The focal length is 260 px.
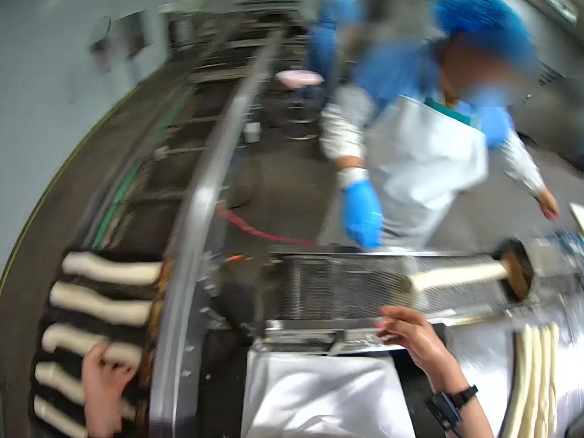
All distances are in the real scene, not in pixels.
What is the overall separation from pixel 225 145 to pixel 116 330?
69.1 cm

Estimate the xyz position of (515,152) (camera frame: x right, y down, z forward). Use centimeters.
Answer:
(69.0, -22.3, 57.1)

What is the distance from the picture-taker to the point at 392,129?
0.562 metres

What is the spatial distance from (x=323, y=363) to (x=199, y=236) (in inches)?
18.62

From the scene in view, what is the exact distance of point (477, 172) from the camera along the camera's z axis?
1.869 ft

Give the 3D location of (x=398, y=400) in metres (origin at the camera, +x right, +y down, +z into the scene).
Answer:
(0.269, 0.462, 0.509)

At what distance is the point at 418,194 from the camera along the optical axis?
2.074 ft

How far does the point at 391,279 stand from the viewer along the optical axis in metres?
0.589

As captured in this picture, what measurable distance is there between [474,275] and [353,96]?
0.587 metres

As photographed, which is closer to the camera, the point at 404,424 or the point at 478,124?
the point at 404,424

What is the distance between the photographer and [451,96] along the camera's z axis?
487 millimetres

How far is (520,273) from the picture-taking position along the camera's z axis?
54.5cm

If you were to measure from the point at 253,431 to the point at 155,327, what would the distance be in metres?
0.311

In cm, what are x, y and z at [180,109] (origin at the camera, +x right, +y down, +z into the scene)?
(-71.9, -70.9, 146.3)

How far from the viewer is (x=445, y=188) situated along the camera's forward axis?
2.010 feet

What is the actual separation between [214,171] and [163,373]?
1.934 ft

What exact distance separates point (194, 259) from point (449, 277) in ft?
2.186

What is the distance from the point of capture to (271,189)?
61.50 inches

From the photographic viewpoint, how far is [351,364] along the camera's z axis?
24.67 inches
